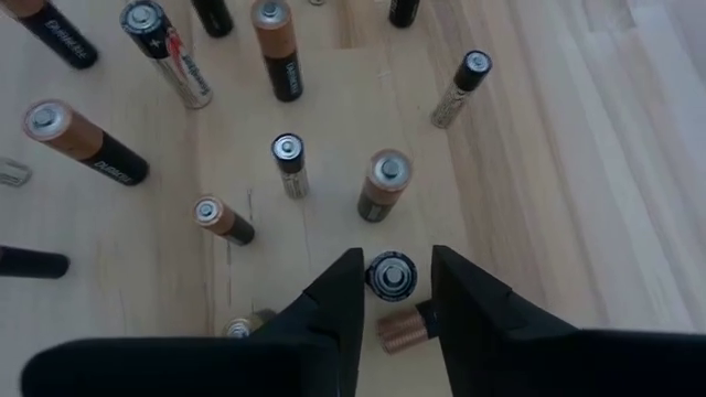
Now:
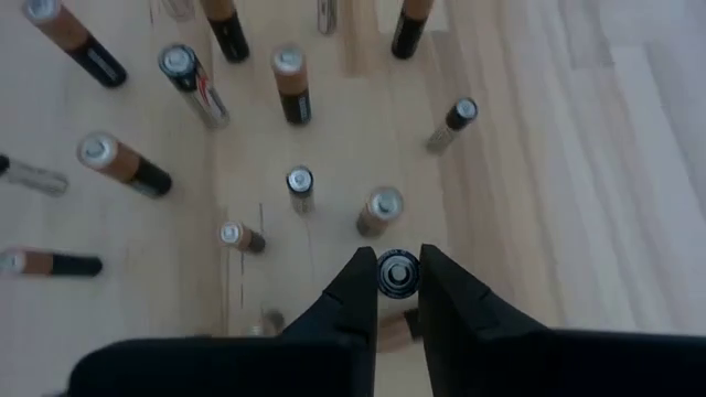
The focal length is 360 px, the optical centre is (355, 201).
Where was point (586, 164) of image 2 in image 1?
[613, 133]
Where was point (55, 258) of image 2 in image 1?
[6, 252]
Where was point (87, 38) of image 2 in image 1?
[45, 6]
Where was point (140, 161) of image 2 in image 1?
[105, 138]
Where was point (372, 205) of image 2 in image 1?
[374, 173]
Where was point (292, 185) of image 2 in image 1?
[279, 154]
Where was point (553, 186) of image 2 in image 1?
[577, 158]
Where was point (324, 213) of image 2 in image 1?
[321, 196]
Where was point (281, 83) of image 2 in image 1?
[265, 42]
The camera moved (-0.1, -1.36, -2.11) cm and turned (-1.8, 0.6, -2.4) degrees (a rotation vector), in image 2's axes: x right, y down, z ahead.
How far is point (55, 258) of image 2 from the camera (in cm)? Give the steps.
Match in image 1: (6, 252)
Lens distortion: small
With the camera's turn undone = (6, 252) rotated by (1.8, -0.6, 2.4) degrees = (-2, 226)
Parallax in x = -2 - 55 = -57 px
Pixels from centre = -2 - 355 = -357 px
Depth = (focal length × move right - pixels from centre × move ahead) / parallax = (360 × (-0.1) - (-357) × (-2.11)) / (-57) = (-36 - 753.27) / (-57) = -789.27 / (-57) = 13.8 cm
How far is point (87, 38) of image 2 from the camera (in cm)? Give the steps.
Match in image 1: (45, 6)
Lens distortion: small
With the camera's turn undone = (45, 6) rotated by (1.8, -0.6, 2.4) degrees = (41, -24)
Parallax in y = -24 - 38 = -62 px
Pixels from centre = -24 - 201 = -225 px
Depth = (focal length × move down - pixels from centre × move ahead) / parallax = (360 × (-1.36) - (-225) × (-2.11)) / (-62) = (-489.6 - 474.75) / (-62) = -964.35 / (-62) = 15.6 cm
